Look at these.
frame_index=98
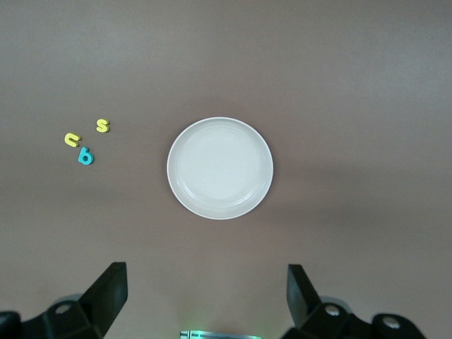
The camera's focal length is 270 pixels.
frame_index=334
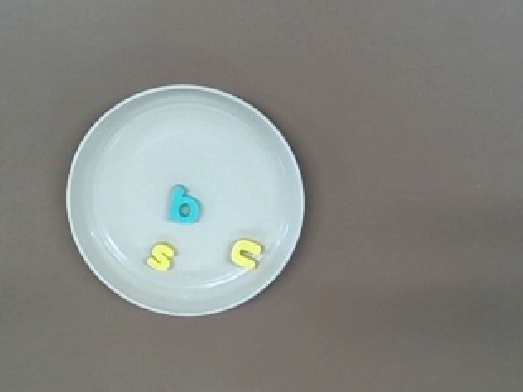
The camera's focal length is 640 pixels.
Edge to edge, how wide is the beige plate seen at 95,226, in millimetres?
201 millimeters
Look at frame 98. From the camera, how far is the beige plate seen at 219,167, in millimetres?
532 millimeters
